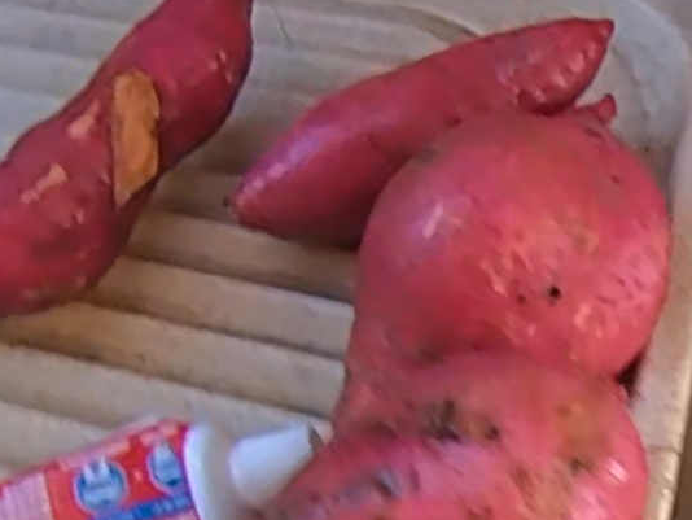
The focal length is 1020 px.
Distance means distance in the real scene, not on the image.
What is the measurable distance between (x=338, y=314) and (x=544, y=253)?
78 millimetres

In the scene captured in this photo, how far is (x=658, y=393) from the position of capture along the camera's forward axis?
0.215 m

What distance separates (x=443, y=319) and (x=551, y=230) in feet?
0.091

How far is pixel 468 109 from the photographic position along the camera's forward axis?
250 millimetres

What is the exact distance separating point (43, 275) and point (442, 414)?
4.74 inches

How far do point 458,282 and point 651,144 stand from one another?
0.360 ft

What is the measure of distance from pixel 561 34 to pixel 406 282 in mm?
84

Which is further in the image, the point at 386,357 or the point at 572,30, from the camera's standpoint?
the point at 572,30

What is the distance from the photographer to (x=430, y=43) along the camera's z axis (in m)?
0.319

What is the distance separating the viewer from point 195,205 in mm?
291

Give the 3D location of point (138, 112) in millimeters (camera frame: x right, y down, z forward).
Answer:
(-54, -38, 267)

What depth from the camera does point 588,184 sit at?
0.210m

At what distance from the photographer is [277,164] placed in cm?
25.7

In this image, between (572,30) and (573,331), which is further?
(572,30)

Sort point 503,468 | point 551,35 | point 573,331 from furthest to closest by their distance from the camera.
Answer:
point 551,35 > point 573,331 > point 503,468

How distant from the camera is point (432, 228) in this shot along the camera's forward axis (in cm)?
20.6

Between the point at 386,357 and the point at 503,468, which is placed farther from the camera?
the point at 386,357

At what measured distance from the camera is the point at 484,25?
0.323m

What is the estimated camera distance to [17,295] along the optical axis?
0.252 meters

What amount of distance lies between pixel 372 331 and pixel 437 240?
26 millimetres

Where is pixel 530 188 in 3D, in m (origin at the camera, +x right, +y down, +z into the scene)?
(0.037, -0.014, 0.206)

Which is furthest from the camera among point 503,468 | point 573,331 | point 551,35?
point 551,35

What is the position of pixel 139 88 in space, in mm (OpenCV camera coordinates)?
(-53, -44, 264)
